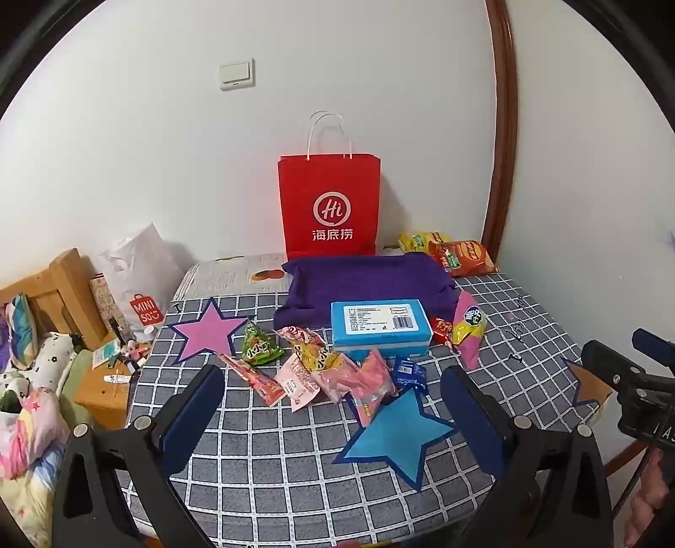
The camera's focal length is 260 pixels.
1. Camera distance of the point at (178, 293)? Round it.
I'd estimate 0.57m.
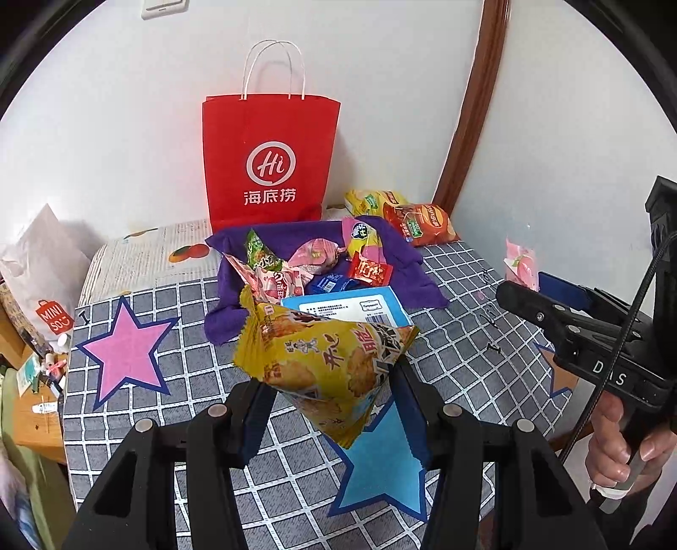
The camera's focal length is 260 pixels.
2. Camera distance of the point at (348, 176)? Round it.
I'd estimate 0.61m.
